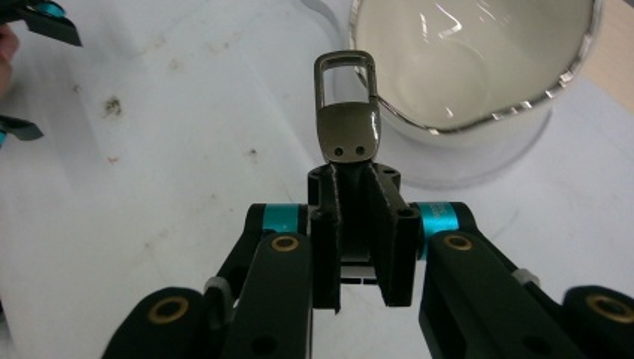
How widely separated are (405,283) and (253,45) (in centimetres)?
27.6

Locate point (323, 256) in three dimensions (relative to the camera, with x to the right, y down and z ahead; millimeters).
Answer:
(2, 19, 80)

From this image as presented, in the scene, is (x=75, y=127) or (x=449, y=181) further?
(x=75, y=127)

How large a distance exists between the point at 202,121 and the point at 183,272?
13.0 centimetres

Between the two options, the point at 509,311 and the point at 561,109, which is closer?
the point at 509,311

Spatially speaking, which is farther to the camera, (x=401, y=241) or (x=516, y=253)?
(x=516, y=253)

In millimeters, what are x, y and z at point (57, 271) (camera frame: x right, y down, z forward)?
(-224, 79, 279)

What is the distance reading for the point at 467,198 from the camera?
241 mm

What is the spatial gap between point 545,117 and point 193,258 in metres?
0.291

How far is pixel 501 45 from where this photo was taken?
8.88 inches

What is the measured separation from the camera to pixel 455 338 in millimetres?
62

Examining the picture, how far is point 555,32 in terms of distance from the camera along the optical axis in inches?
7.61

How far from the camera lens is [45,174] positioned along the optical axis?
1.008 feet

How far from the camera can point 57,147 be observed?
31.3 centimetres

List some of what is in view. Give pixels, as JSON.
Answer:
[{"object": "rectangular ring", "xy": [344, 112]}]

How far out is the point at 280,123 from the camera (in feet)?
0.895

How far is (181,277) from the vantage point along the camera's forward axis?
0.257 meters

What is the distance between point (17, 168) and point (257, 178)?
24.9 centimetres
